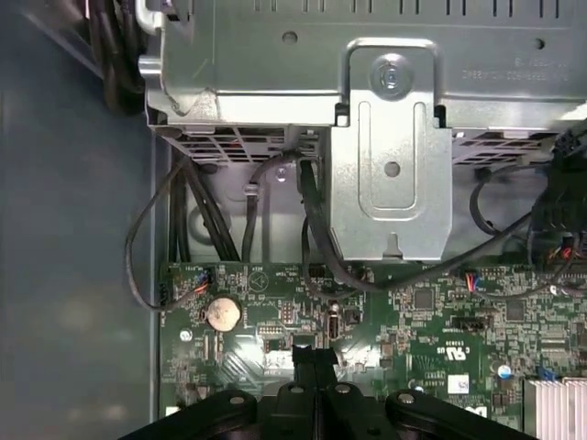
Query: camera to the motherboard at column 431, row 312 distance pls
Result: 226 mm.
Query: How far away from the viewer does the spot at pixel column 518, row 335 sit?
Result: Around 227 mm.
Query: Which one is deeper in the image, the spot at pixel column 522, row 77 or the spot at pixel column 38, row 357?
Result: The spot at pixel column 522, row 77 is further.
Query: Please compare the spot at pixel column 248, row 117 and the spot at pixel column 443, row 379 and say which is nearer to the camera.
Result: Closer: the spot at pixel column 248, row 117
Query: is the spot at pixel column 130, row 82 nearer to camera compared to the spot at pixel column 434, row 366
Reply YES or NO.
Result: YES
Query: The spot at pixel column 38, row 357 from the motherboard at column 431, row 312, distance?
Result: My estimate is 202 mm.
